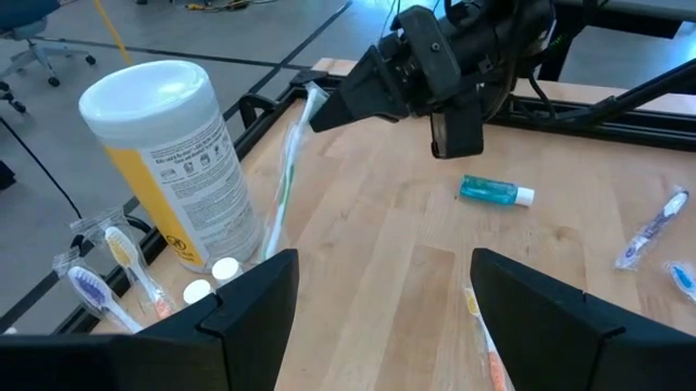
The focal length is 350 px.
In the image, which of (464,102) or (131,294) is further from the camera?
(131,294)

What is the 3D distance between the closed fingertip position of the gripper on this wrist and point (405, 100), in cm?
18.0

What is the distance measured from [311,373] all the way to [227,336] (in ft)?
0.991

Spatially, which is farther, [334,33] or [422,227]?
[334,33]

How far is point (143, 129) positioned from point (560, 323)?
29.9cm

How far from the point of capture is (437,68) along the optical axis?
0.210 meters

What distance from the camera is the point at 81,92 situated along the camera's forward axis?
2603mm

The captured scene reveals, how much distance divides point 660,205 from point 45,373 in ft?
1.927

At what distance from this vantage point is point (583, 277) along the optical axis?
0.379 metres

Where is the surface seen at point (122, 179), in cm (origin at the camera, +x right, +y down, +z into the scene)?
(-122.7, -10.3, 187.6)

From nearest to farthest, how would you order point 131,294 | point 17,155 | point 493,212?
point 131,294 < point 493,212 < point 17,155

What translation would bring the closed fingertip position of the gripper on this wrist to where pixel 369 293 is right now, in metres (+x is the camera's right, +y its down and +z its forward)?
(0.010, 0.084, 0.272)

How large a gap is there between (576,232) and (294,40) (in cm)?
305.5

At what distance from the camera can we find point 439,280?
1.274ft

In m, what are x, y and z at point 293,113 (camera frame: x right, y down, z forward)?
(-0.106, -0.157, 0.647)

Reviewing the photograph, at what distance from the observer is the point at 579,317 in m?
0.063

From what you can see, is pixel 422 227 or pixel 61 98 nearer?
pixel 422 227

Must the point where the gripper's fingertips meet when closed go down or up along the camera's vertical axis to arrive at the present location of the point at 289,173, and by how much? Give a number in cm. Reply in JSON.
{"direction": "up", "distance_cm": 4.4}

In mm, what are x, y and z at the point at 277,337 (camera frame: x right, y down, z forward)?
(-18, 34, 87)

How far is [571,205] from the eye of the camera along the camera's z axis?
1.482ft

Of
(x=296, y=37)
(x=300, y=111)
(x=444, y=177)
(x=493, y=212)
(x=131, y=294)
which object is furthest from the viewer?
(x=296, y=37)

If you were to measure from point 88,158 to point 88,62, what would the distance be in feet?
4.797

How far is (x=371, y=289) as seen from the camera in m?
0.386

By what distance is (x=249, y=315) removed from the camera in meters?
0.069

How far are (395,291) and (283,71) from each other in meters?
2.563

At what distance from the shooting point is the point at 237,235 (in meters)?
0.391

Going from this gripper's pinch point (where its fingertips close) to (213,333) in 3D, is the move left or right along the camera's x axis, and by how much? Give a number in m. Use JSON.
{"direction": "left", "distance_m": 0.033}
